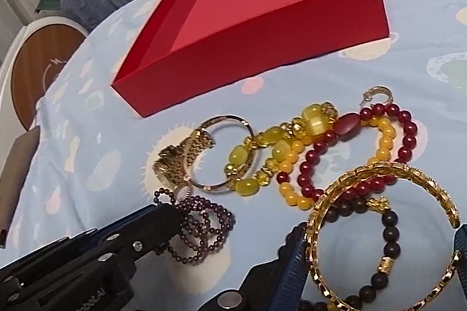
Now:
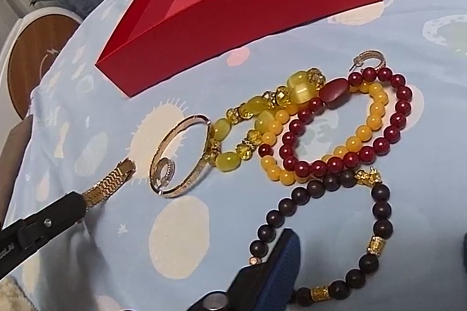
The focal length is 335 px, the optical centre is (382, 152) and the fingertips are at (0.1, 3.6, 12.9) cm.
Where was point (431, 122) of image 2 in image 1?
[433, 156]
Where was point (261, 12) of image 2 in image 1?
[274, 44]
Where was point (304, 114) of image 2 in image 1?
[319, 146]
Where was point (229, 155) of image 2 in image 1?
[248, 181]
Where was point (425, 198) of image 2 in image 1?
[428, 224]
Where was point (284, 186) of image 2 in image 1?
[301, 211]
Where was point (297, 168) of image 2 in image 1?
[314, 195]
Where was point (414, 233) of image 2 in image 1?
[419, 256]
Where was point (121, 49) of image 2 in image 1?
[137, 72]
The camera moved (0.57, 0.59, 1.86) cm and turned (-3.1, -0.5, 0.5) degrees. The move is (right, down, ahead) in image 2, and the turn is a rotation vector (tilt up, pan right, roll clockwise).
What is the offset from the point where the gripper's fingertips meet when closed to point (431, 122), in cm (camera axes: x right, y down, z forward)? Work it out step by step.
In image 1: (433, 156)
Lens distortion: small
Without the rotation = (433, 156) rotated by (3.1, 0.5, -0.5) degrees = (436, 137)
Shift in y = 137 − 122 = 15 px
Pixels from centre = 137 − 152 = -15 px
Depth = (focal length × move down − pixels from centre × move ahead) / shift = (335 × 0.59 − (-15) × 1.86) / 15 = (197.65 − (-27.9)) / 15 = 225.55 / 15 = 15.0 cm
Right of the camera = (x − centre x) × depth / focal length = (431 − 382) × 15.0 / 335 = 2.2 cm
Down from the camera = (y − centre y) × depth / focal length = (122 − 152) × 15.0 / 335 = -1.3 cm
Offset = (right, down, depth) − fingertips = (2.2, -1.3, 15.0) − (0.1, 3.6, 12.9) = (2.1, -4.9, 2.1) cm
Between the fingers? no
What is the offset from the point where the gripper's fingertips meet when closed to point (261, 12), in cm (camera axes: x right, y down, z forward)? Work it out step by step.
In image 1: (274, 44)
Lens distortion: too large to triangulate
Depth by eye ≈ 20.2 cm
Right of the camera ≈ -8.2 cm
Down from the camera ≈ -9.5 cm
Offset = (right, down, depth) − fingertips = (-8.2, -9.5, 20.2) − (0.1, 3.6, 12.9) = (-8.3, -13.1, 7.3) cm
Between the fingers? no
